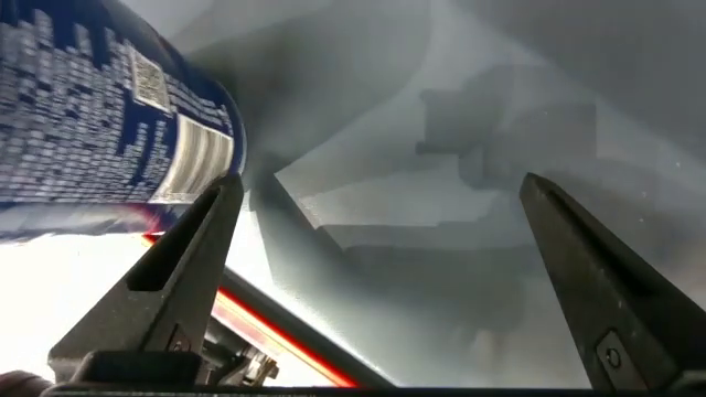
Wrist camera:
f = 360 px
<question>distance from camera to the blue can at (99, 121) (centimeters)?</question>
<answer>8.3 cm</answer>
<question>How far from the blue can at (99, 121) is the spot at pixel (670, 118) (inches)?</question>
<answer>7.7 in</answer>
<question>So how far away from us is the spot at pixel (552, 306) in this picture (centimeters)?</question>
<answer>14.9 cm</answer>
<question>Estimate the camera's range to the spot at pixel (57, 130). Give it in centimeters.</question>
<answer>7.5 cm</answer>
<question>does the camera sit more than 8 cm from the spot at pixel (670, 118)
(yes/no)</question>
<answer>Yes</answer>
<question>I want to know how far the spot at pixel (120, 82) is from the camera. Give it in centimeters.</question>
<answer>8.7 cm</answer>
